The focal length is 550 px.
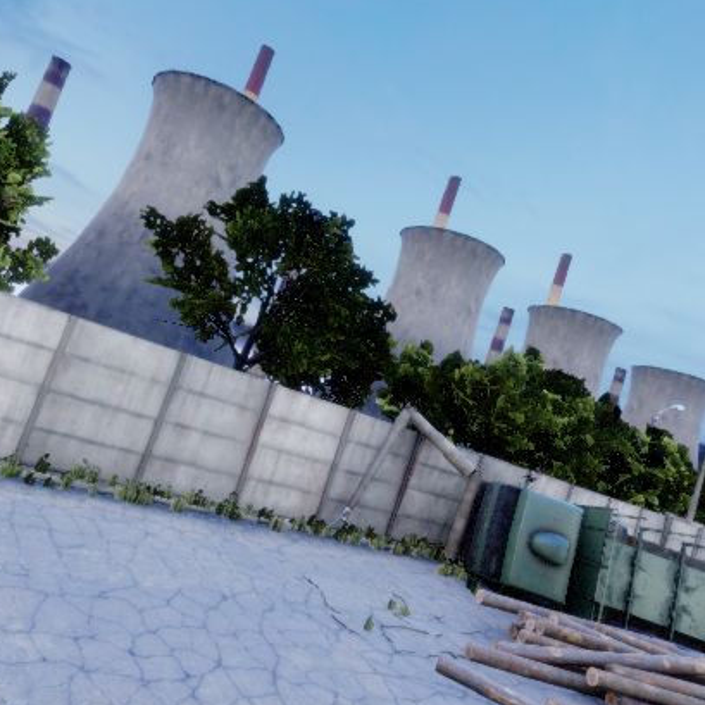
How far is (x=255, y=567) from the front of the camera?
12127 mm

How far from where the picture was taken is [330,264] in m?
17.2

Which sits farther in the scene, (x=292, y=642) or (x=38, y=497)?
(x=38, y=497)

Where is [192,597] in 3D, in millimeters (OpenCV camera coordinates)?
(-2825, 4249, 9672)

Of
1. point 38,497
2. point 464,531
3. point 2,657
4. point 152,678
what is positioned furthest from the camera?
point 464,531

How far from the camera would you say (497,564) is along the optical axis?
1758 centimetres

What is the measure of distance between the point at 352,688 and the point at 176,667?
9.29 ft

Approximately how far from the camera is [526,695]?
1104 centimetres

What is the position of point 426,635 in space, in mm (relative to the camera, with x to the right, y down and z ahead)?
(1486, 5831, 11854)

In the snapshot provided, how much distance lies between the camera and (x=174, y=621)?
8675 mm

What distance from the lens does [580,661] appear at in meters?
12.4

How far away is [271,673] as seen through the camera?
8.32 meters

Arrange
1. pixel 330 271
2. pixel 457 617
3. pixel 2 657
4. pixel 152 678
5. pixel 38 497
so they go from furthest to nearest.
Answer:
pixel 330 271 > pixel 457 617 > pixel 38 497 > pixel 152 678 > pixel 2 657

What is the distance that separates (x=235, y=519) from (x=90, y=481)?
12.6 ft

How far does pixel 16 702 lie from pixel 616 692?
1117cm

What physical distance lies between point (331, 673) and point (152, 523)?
5524 millimetres

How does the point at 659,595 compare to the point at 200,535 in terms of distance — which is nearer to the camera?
the point at 200,535

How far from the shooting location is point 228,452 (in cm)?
1567

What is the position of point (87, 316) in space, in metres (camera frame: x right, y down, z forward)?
(-38.22, -5.24, 76.61)

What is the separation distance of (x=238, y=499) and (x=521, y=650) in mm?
8077

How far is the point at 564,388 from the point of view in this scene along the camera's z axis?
27.0m

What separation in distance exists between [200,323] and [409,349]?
3203cm

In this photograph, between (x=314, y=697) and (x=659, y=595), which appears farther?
(x=659, y=595)
